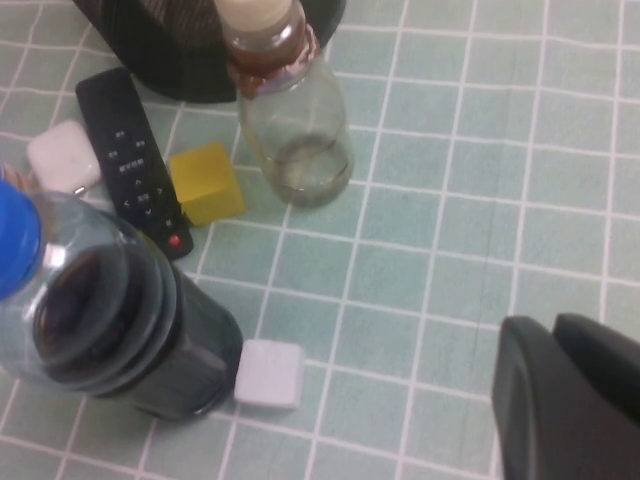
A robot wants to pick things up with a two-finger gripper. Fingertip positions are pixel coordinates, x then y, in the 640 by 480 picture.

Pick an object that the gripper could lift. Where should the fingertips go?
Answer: [[200, 239], [223, 143]]

